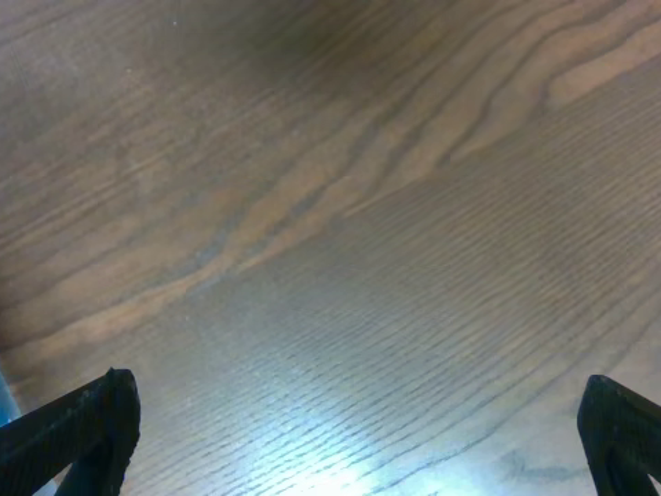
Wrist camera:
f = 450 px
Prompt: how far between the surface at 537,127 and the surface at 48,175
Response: Just about 30.7 cm.

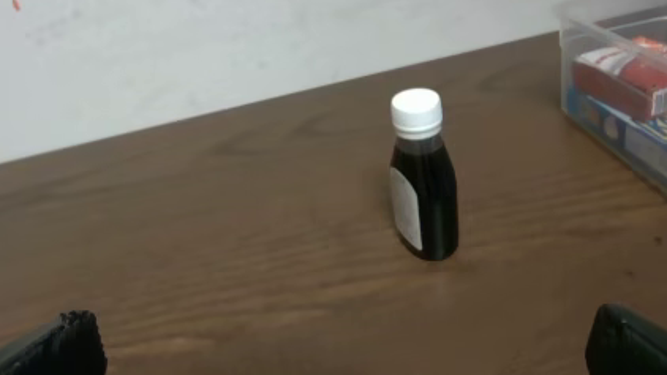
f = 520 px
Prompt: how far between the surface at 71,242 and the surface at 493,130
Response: Just about 38.6 cm.

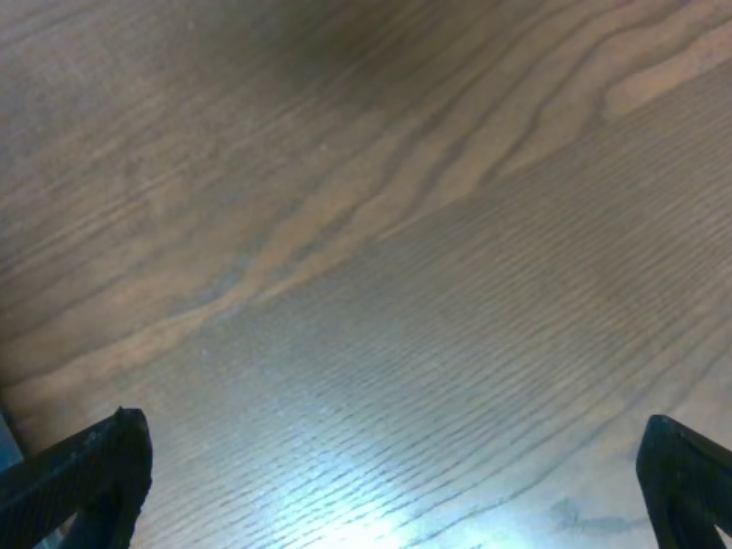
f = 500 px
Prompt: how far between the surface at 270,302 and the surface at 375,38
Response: Just about 16.0 cm.

